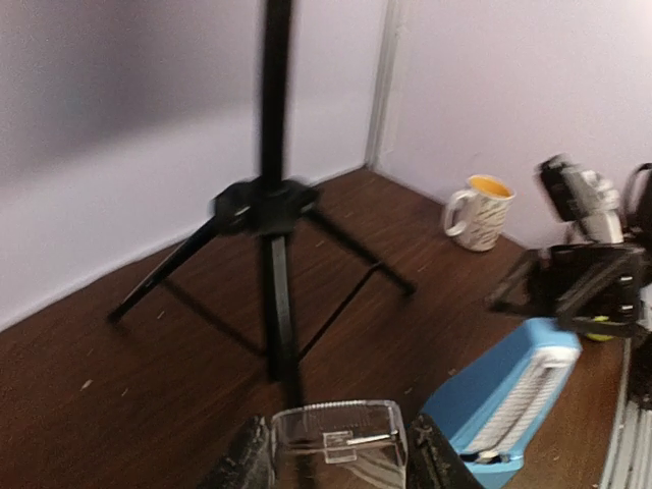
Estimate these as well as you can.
How far back from the lens is point 406,285 in mm? Roughly is fine.
Answer:
465 mm.
What depth does the camera see point 144,415 at in mm? Roughly is fine.
Answer:
304 mm.
distance from camera to point 573,300 in mm? Roughly is fine.
Answer:
185 mm.
Camera-wise, point 87,308 or point 297,102, which is closer?
Answer:
Point 87,308.
As seen in the photo, which lies farther from the camera: point 193,308 or point 511,378?
Answer:
Point 193,308.
How far is it from point 87,308 over to point 406,285 in mm? Roughly is fine.
Answer:
462 mm.
how far point 193,308 from point 511,378
[mm] Roughly is fine.
Answer:
388 mm.
